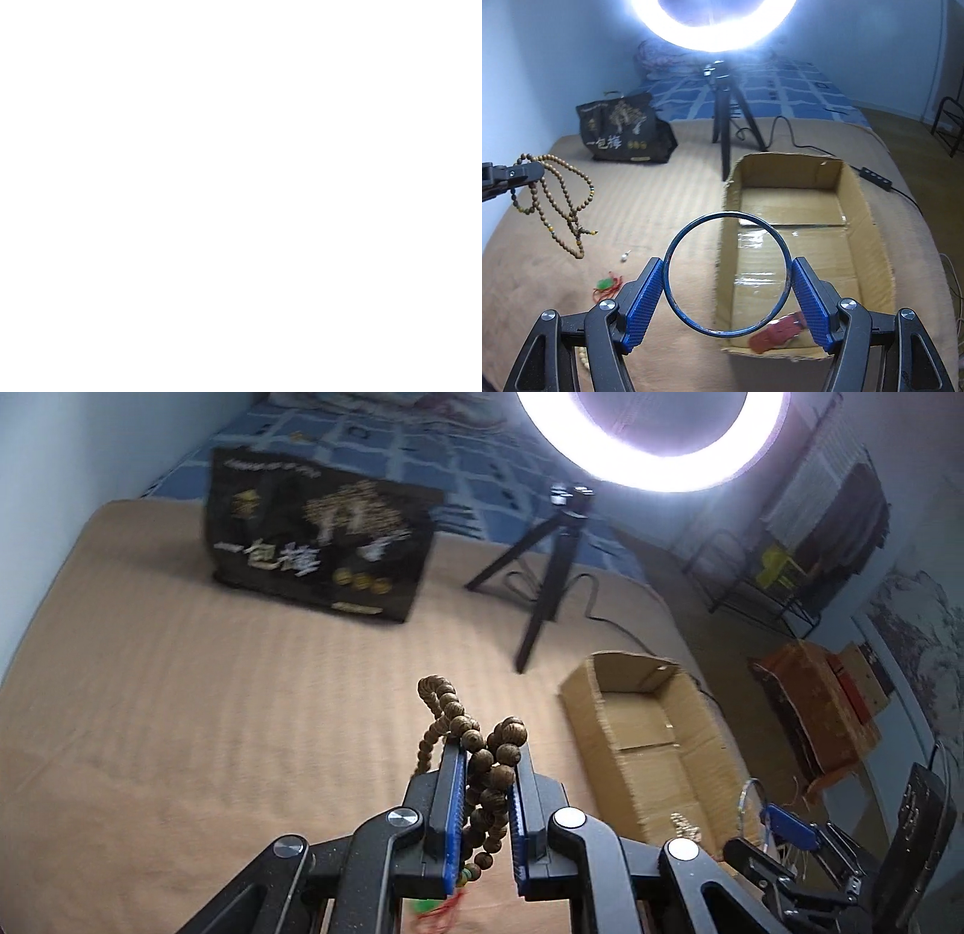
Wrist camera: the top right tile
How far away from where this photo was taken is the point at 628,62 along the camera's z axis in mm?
925

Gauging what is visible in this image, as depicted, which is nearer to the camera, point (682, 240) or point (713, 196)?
point (682, 240)

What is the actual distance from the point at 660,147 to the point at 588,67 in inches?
25.83

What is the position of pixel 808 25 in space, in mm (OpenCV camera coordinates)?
(568, -1162, 1074)

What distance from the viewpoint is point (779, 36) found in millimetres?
818

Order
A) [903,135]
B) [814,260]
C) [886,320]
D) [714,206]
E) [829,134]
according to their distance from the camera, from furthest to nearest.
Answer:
1. [903,135]
2. [829,134]
3. [714,206]
4. [814,260]
5. [886,320]

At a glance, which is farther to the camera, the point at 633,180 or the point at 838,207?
the point at 633,180

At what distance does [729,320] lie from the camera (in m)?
0.205

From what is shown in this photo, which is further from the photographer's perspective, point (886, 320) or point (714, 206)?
point (714, 206)

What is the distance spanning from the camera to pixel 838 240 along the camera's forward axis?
0.266m

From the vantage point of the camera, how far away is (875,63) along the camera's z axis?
3.685 feet

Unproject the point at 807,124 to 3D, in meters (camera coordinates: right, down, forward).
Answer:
(0.213, -0.183, 0.510)

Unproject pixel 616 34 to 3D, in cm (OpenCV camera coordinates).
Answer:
(-52.0, -78.9, 76.3)

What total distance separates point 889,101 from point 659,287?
2.011 metres

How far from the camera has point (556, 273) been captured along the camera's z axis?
0.873 ft

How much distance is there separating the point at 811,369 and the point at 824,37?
170.4 centimetres

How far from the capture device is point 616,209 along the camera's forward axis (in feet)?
1.170

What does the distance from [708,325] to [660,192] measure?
24.0 centimetres

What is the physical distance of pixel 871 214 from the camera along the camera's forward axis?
221 mm

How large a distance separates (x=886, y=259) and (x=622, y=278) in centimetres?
32.2

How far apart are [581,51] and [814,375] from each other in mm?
1096

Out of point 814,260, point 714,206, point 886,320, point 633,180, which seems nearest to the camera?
point 886,320

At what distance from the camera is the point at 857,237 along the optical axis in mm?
245
